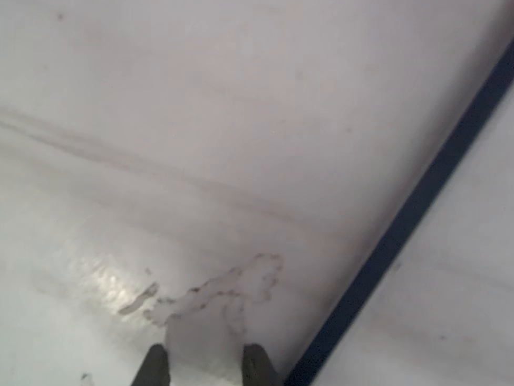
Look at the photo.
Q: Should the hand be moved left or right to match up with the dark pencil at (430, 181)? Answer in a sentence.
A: From the hand's current position, the dark pencil at (430, 181) is to the right.
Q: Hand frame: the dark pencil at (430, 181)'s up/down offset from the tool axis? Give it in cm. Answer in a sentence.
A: In the end effector frame, the vertical misalignment between the approach axis and the dark pencil at (430, 181) is 4.6 centimetres up.
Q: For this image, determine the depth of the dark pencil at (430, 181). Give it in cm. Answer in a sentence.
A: The dark pencil at (430, 181) sits 8.6 centimetres from the camera.
